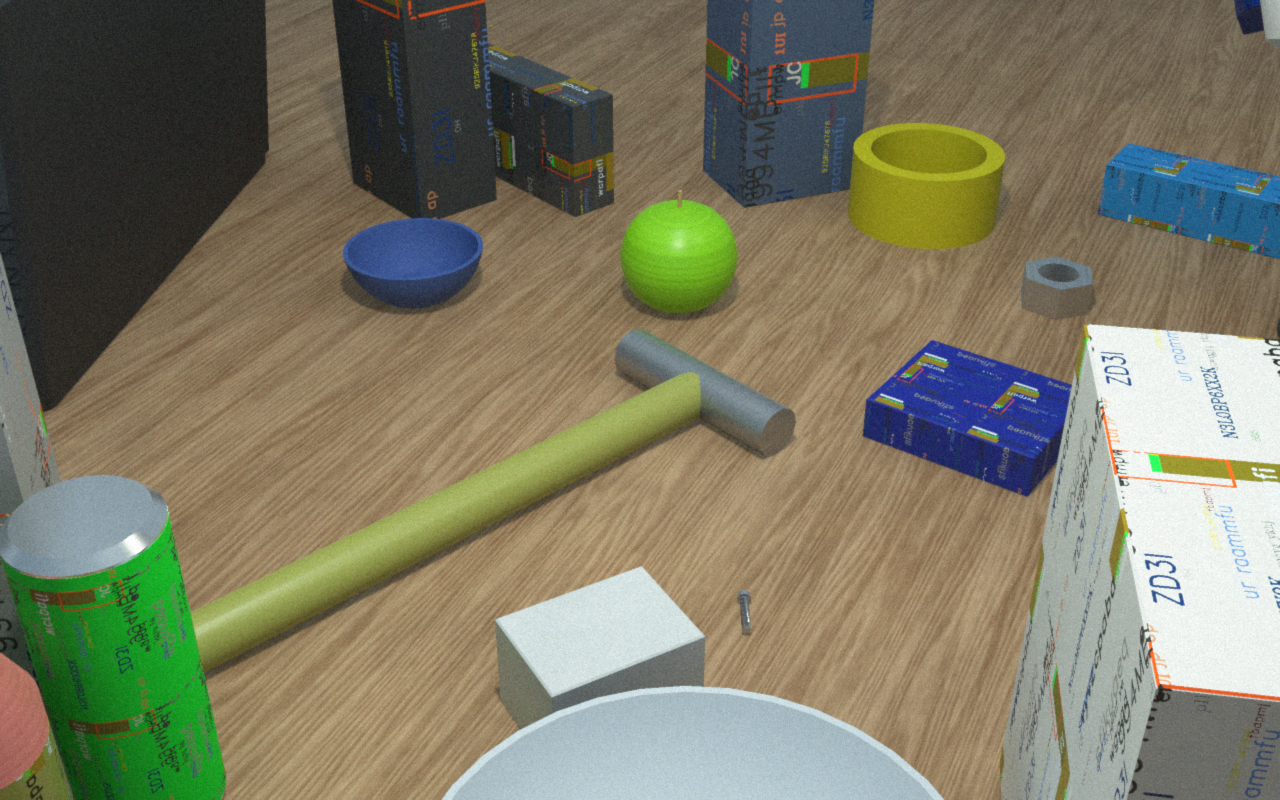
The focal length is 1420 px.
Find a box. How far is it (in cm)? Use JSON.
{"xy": [595, 647], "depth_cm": 54.3}
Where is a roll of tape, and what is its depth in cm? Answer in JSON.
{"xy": [925, 197], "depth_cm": 91.0}
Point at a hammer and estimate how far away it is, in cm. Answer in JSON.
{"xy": [496, 493], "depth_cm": 66.5}
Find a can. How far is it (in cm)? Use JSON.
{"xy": [113, 640], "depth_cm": 46.2}
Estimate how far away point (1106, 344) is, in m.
0.435
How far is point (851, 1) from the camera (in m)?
0.932
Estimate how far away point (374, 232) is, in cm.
88.2
